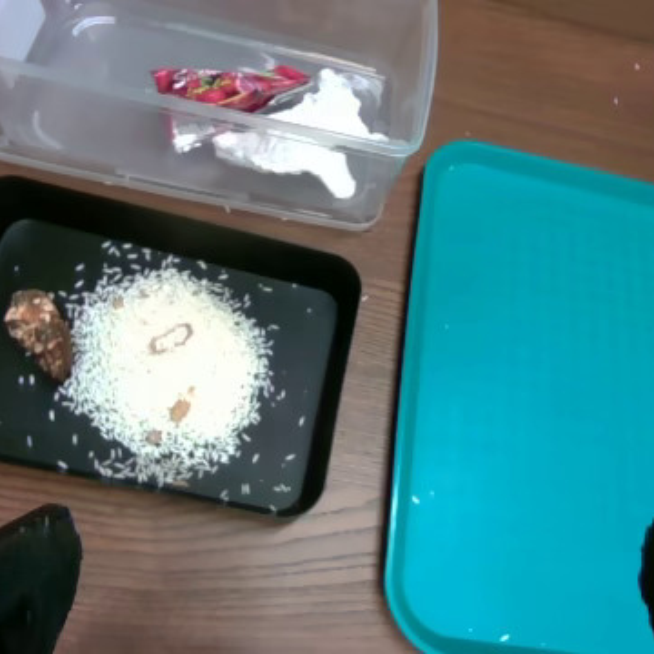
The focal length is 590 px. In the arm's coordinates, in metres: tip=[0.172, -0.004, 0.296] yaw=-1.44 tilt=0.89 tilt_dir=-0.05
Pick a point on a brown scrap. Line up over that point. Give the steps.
Brown scrap: at (39, 327)
Spot straight below the gripper: (256, 576)
Offset right in the picture ≈ -0.151 m
Offset up in the picture ≈ 0.144 m
Picture right, in the arm's axes = (cos(yaw), sin(yaw)) = (cos(-1.44), sin(-1.44)) = (0.130, -0.991)
Picture up, in the arm's axes = (-sin(yaw), cos(yaw)) = (0.991, 0.130)
Move = offset right × picture right + offset up × picture up = -0.151 × (0.130, -0.991) + 0.144 × (0.991, 0.130) = (0.123, 0.168) m
New position = tip + move = (0.172, -0.004) + (0.123, 0.168) = (0.295, 0.164) m
Length of the move = √(0.123² + 0.168²) = 0.208 m
Lined up already (within 0.02 m)? 0.208 ≥ 0.02, so no
